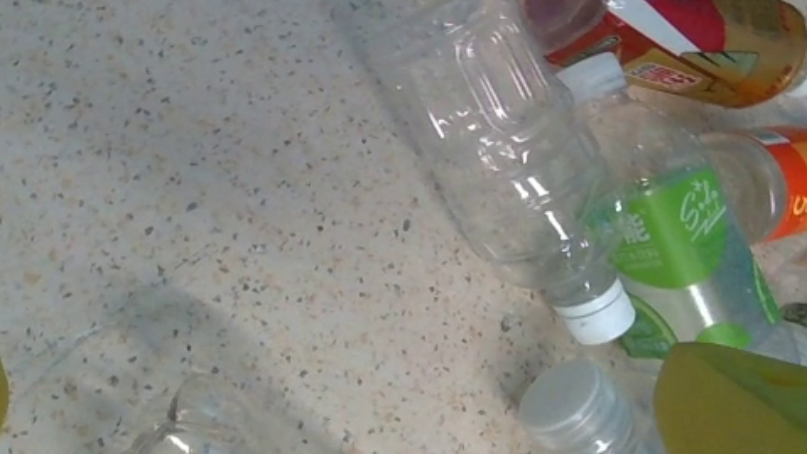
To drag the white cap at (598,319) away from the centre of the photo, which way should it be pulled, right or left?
right
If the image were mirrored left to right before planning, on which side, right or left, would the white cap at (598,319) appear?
left
